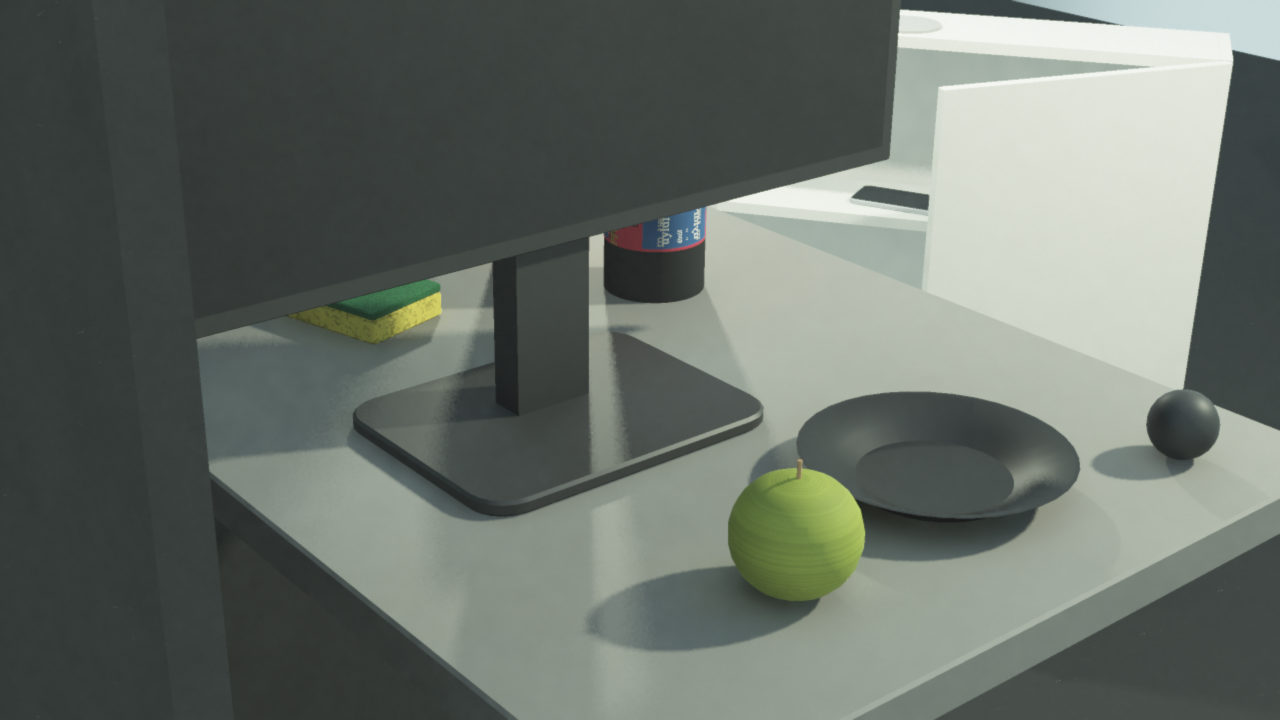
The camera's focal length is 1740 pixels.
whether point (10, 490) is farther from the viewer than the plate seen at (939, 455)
No.

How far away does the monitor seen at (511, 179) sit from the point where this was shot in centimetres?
Approx. 100.5cm.

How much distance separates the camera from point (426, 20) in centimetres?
Approx. 93.3cm.

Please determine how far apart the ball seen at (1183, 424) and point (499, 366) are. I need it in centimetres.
Approx. 41.4cm.

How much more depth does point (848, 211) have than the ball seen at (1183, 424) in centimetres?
Approx. 154.8cm.

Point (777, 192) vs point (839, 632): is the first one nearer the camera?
No.

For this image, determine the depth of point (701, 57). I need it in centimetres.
Approx. 106.8cm.

